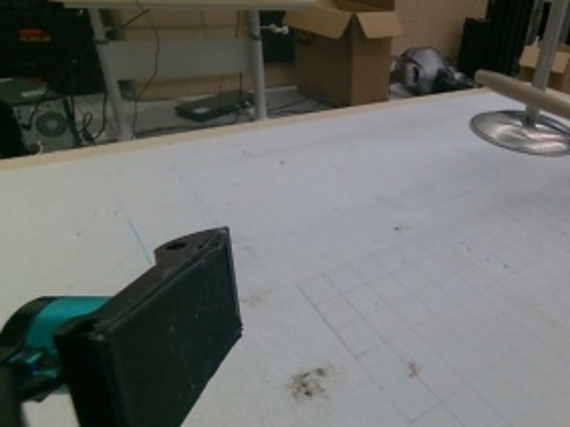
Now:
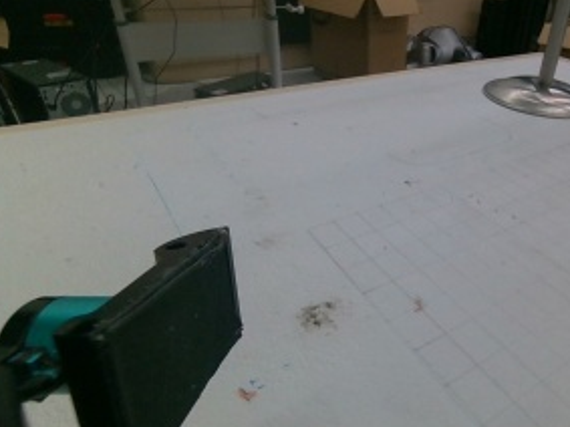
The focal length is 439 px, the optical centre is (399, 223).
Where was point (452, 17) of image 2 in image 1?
[435, 38]
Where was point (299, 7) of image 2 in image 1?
[283, 27]
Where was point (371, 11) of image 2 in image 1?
[355, 32]
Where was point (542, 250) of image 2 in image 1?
[535, 304]
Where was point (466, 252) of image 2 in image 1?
[459, 307]
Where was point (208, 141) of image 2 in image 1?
[192, 183]
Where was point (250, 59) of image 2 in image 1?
[233, 77]
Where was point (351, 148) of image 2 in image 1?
[339, 189]
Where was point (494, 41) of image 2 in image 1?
[476, 62]
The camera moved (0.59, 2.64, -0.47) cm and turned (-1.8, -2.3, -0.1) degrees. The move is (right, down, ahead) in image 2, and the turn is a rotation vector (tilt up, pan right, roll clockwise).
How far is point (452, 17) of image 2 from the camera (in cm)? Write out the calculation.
Match in image 1: (435, 38)
Lens distortion: small
Without the rotation = (435, 38) rotated by (1.8, 2.3, 0.1) degrees = (454, 21)
Disparity in y = 21 - 17 = 4 px, too small to triangulate
Depth by eye ~ 291.8 cm
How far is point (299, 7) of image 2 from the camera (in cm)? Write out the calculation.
Match in image 1: (283, 27)
Lens distortion: small
Without the rotation = (283, 27) rotated by (1.8, 2.3, 0.1) degrees = (300, 12)
Disparity in y = 12 - 7 = 5 px, too small to triangulate
Depth by eye ~ 216.1 cm
